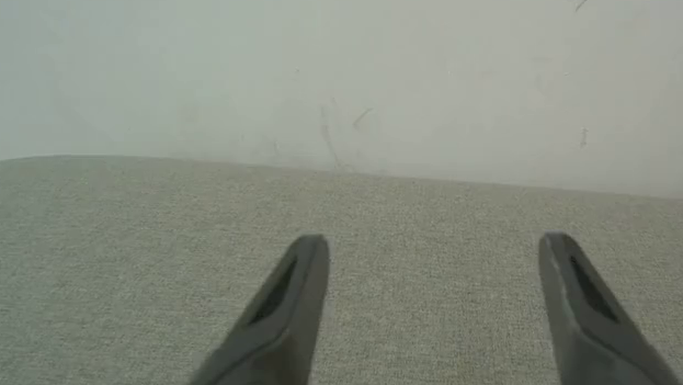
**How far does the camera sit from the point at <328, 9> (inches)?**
20.2 inches

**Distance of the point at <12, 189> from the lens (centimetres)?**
44.9 centimetres

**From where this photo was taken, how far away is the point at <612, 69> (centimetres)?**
47.2 centimetres

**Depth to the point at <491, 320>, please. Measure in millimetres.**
269 millimetres

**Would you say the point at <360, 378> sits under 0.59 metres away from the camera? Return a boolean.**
true

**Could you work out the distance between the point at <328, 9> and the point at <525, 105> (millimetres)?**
210 millimetres

